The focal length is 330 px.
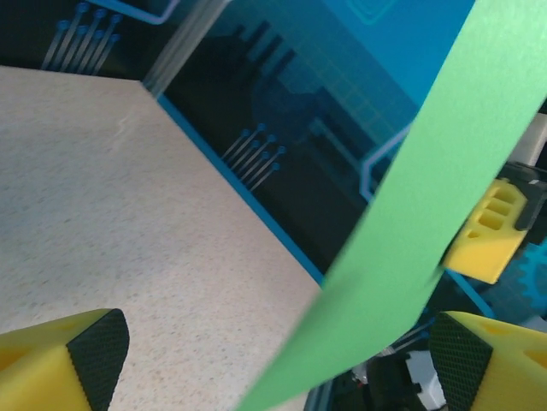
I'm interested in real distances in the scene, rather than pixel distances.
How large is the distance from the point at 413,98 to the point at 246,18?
0.406 meters

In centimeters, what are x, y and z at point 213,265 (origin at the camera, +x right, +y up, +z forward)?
(-10.2, -10.2, 56.6)

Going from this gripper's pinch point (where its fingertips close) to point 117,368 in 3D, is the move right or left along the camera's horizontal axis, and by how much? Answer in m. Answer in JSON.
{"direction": "left", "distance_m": 0.044}

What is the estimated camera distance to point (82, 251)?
1.344ft

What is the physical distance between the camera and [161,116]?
2.489 feet

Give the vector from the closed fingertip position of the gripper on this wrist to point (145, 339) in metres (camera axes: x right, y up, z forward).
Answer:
(-0.154, -0.127, 0.303)

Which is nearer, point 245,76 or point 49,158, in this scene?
point 49,158

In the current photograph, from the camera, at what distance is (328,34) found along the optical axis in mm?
701

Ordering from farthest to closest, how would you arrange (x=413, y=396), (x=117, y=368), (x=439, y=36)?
(x=439, y=36)
(x=413, y=396)
(x=117, y=368)

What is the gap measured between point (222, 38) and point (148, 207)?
0.465 metres

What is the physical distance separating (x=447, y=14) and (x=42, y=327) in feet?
2.491

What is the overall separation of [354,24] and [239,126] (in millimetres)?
336

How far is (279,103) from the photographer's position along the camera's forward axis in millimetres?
773

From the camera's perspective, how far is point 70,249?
40.1cm

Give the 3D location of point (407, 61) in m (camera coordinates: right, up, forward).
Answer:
(0.266, 0.285, 0.655)

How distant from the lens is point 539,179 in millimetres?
198

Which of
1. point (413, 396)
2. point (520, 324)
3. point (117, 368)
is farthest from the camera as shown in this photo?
point (520, 324)

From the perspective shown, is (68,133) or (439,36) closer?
(68,133)

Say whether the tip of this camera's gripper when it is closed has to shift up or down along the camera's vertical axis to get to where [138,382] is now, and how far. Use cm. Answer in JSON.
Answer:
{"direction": "down", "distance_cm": 15.9}

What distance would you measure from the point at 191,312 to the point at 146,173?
0.268 m

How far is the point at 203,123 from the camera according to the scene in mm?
849

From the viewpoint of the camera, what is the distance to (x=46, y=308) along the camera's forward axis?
0.341 m

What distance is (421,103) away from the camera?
66.5 centimetres

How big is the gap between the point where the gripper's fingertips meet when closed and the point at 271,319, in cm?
51.3

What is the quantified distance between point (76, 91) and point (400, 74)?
0.620 meters

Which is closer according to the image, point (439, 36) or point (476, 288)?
point (439, 36)

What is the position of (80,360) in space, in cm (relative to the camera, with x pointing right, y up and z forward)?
(-4.3, -3.5, 7.4)
